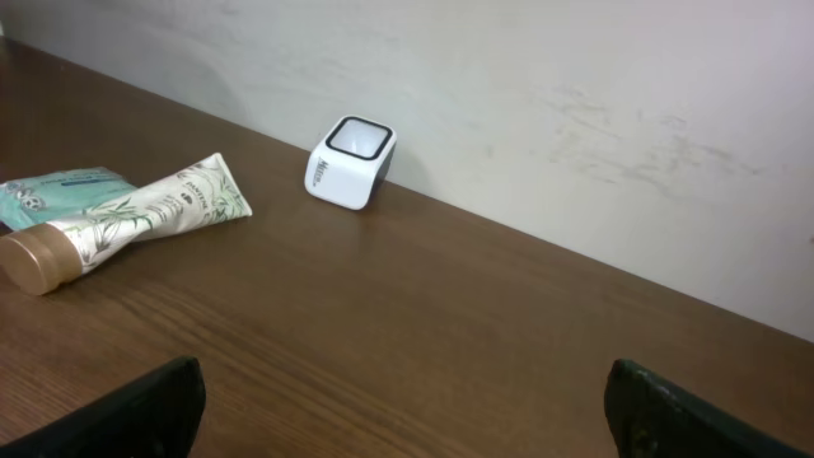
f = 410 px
Aligning the TCP with the tube requires a shift to the left.
The remaining forward travel before the fingers are even with the tube is 19cm.
The gripper's remaining advance to be level with the teal packet is 25cm.
The side offset from the fingertips to the teal packet works out to 31cm left.
